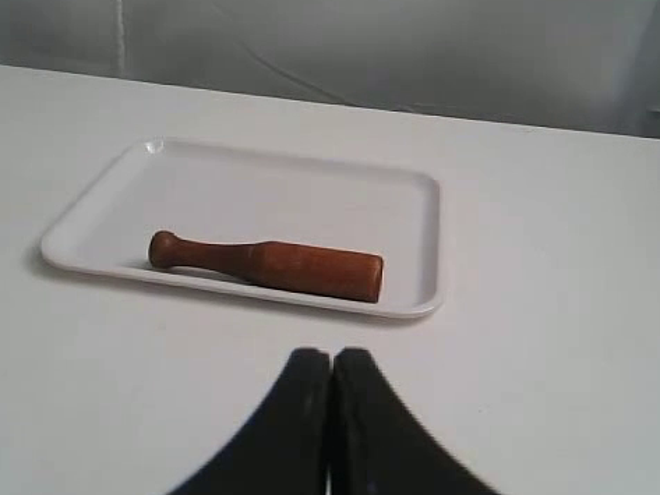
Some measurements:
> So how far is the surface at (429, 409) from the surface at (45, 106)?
47.3 cm
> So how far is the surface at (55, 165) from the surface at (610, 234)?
43.6 cm
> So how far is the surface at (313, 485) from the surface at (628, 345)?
39.4 cm
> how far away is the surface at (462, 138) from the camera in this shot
66.3 cm
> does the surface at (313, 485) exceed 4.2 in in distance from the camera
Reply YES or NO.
NO
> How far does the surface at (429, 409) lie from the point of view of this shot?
36.2 cm
